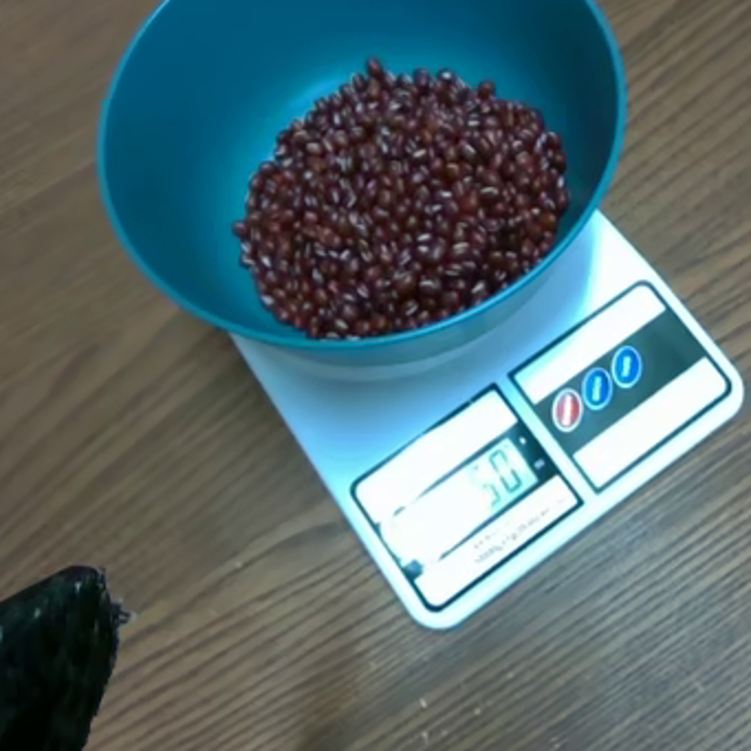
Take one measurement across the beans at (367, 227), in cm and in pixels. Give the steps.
Physical size ≈ 12.6 cm
Edges: (264, 306), (527, 106)
Size in pixels = √((527 − 264)² + (306 − 106)²) = 330 px
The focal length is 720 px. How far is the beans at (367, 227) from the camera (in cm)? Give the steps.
Distance from the camera = focal length × physical size / size in pixels = 720 × 12.6 / 330 = 27.5 cm
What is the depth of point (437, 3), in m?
0.276
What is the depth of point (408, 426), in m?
0.270
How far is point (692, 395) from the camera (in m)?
0.271
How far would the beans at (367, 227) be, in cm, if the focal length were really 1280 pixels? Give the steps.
Distance from the camera = focal length × physical size / size in pixels = 1280 × 12.6 / 330 = 48.9 cm
